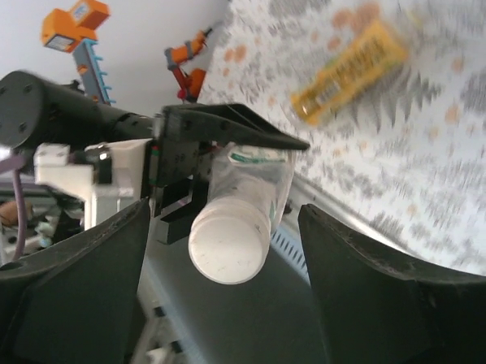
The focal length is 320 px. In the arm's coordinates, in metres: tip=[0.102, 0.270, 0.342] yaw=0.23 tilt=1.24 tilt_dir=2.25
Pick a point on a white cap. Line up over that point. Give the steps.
White cap: at (227, 246)
Spot straight below the gripper: (245, 209)
Gap right in the picture ≈ -0.007 m
Gap up in the picture ≈ -0.018 m
Picture right, in the arm's axes = (cos(yaw), sin(yaw)) = (cos(0.23), sin(0.23)) = (0.974, 0.228)
Picture up, in the arm's axes = (-sin(yaw), cos(yaw)) = (-0.228, 0.974)
Move = gap right * picture right + gap up * picture up = -0.007 * (0.974, 0.228) + (-0.018) * (-0.228, 0.974) = (-0.003, -0.019) m
New position = tip + move = (0.102, 0.270) + (-0.003, -0.019) = (0.099, 0.251) m
Length of the move = sqrt((-0.003)^2 + (-0.019)^2) = 0.019 m
Lined up before the move (within 0.02 m)? 0.019 < 0.02, so yes
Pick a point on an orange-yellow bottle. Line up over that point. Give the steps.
Orange-yellow bottle: at (352, 71)
Spot straight below the gripper: (245, 209)
Gap right in the picture ≈ -0.087 m (measured parallel to the ground, though from here the point appears right of the landing spot)
Gap up in the picture ≈ 0.183 m
Picture right, in the arm's axes = (cos(yaw), sin(yaw)) = (cos(0.23), sin(0.23)) = (0.974, 0.228)
Picture up, in the arm's axes = (-sin(yaw), cos(yaw)) = (-0.228, 0.974)
Move = gap right * picture right + gap up * picture up = -0.087 * (0.974, 0.228) + 0.183 * (-0.228, 0.974) = (-0.126, 0.158) m
New position = tip + move = (0.102, 0.270) + (-0.126, 0.158) = (-0.024, 0.428) m
Length of the move = sqrt((-0.126)^2 + 0.158^2) = 0.202 m
Lined up before the move (within 0.02 m)? 0.202 >= 0.02, so no
